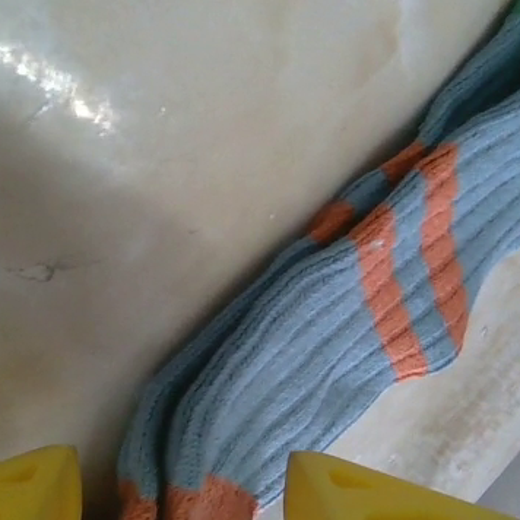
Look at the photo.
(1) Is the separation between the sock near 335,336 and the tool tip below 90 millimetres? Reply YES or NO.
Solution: YES
